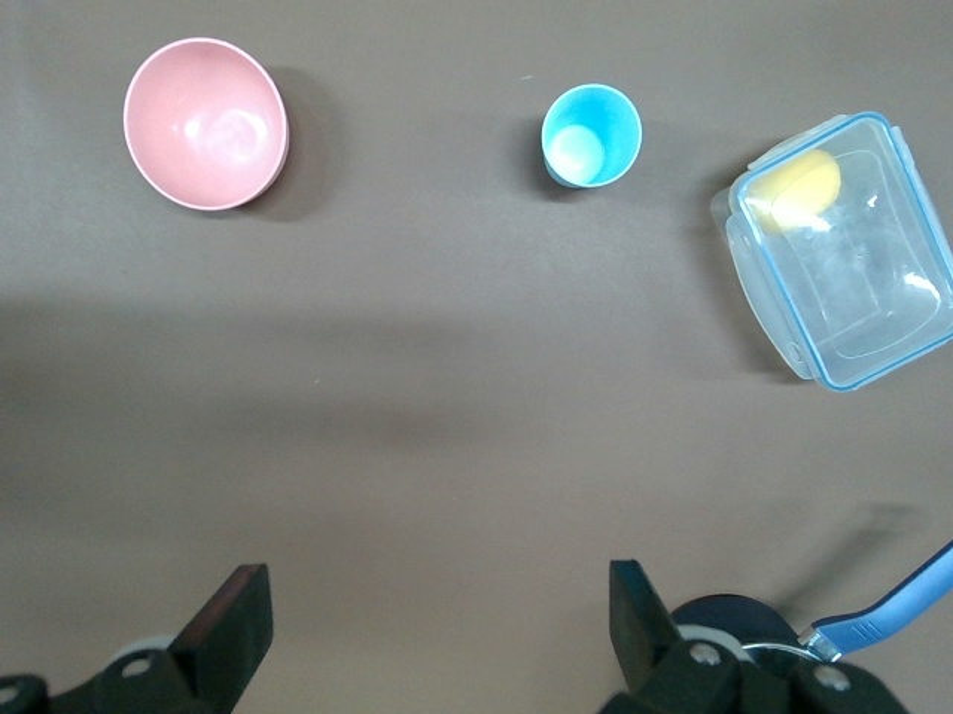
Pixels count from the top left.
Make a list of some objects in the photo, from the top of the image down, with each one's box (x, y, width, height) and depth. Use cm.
- pink bowl: [124, 37, 165, 174]; 50.6 cm
- blue cup: [542, 83, 100, 106]; 51.3 cm
- clear plastic container: [712, 113, 241, 278]; 47.8 cm
- yellow lemon: [746, 149, 95, 83]; 46.3 cm

